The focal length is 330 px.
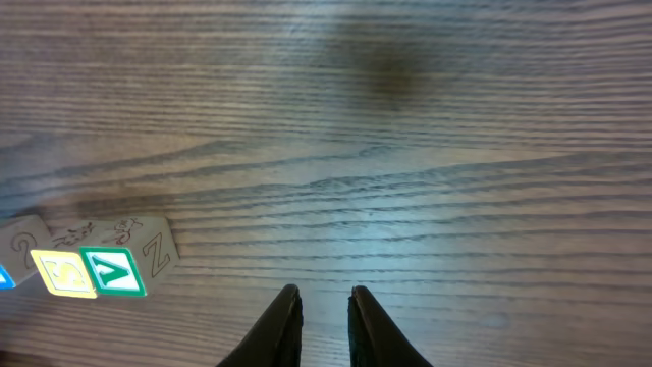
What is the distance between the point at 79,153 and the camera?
175 millimetres

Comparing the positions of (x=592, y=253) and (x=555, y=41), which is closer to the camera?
(x=555, y=41)

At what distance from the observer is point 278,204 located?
0.167 meters

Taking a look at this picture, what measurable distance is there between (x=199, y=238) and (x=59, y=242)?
7.0 cm

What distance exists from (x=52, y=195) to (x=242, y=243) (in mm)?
117

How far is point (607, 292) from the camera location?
0.157 metres

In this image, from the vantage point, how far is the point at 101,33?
14.7 cm

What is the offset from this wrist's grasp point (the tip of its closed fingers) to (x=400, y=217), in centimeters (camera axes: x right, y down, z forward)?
(3.8, -1.8, 6.4)

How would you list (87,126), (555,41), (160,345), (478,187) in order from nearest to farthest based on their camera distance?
(555,41), (478,187), (87,126), (160,345)

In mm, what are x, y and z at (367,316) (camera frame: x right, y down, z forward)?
(10, 30, 73)

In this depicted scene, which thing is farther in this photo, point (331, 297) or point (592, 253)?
point (331, 297)

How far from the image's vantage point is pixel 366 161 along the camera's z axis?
150mm

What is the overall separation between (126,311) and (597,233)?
0.274 meters

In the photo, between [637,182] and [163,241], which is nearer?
[637,182]

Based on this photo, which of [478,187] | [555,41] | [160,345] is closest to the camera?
[555,41]

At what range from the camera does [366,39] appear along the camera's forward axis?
0.426 ft

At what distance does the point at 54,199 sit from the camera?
19.1 cm

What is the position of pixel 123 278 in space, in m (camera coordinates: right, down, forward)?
(-0.099, 0.048, 0.163)

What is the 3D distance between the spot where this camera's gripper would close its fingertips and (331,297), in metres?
0.096

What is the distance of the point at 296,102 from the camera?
145mm

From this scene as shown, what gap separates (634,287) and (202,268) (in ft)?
0.723

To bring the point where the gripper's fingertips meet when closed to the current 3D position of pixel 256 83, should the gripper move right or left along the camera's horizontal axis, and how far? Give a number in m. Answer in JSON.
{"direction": "left", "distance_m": 0.029}

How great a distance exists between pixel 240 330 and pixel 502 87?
0.649ft

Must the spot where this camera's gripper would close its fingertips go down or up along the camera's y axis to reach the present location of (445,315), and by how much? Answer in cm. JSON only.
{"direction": "down", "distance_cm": 3.7}

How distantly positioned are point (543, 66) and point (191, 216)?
17.6 cm

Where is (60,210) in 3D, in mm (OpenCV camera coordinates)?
(-156, 17, 194)

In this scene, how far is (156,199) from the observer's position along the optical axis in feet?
0.587
